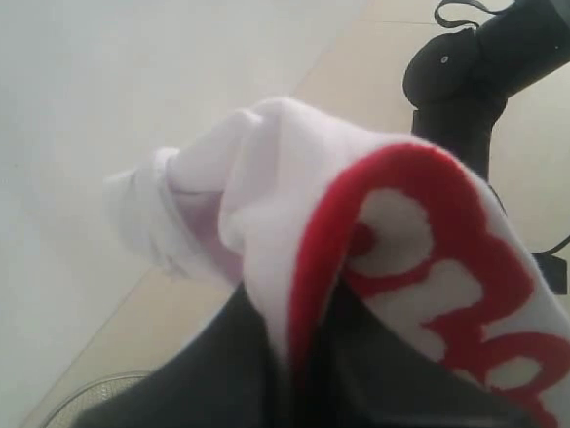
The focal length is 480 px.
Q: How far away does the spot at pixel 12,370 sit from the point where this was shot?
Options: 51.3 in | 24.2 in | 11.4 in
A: 24.2 in
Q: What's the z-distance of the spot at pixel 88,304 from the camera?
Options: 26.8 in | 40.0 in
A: 26.8 in
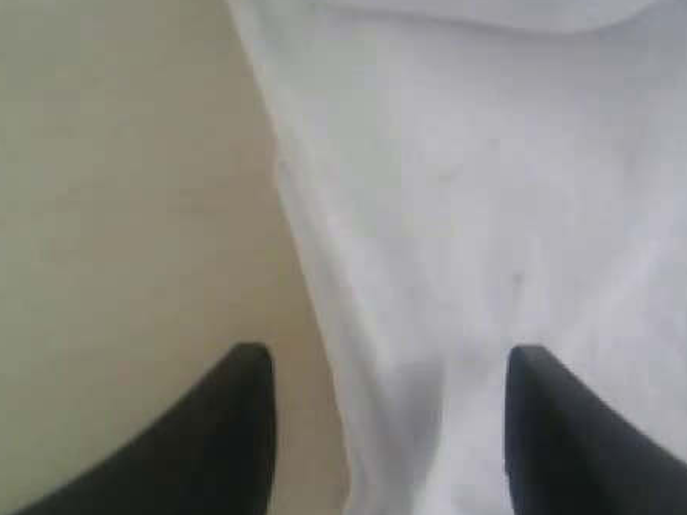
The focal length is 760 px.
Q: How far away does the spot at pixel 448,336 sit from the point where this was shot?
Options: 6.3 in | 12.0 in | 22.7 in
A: 6.3 in
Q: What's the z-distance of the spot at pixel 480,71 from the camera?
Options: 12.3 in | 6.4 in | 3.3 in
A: 6.4 in
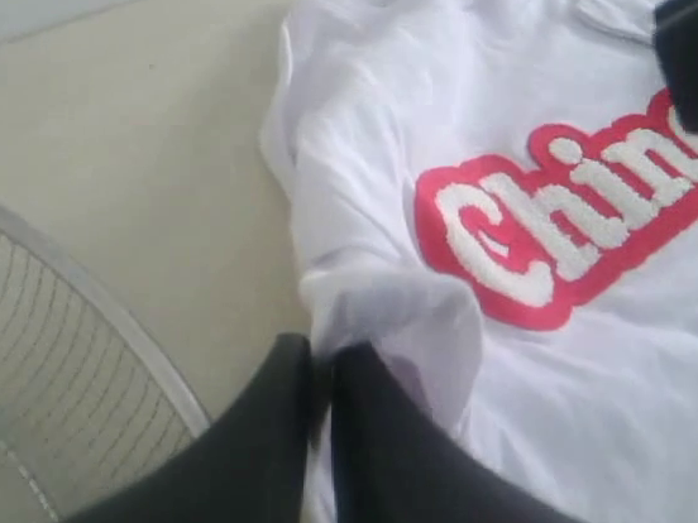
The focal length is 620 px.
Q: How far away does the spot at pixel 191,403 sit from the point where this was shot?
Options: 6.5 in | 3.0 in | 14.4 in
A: 6.5 in
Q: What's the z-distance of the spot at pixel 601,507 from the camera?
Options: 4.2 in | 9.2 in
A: 9.2 in
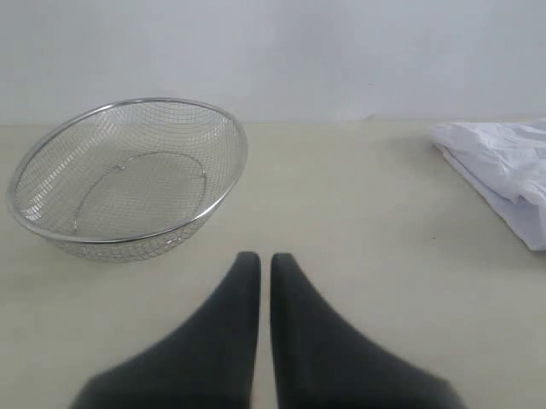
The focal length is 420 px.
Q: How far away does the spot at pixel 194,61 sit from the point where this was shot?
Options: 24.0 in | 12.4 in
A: 24.0 in
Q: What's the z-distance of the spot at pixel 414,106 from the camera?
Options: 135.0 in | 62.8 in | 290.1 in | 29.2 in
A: 29.2 in
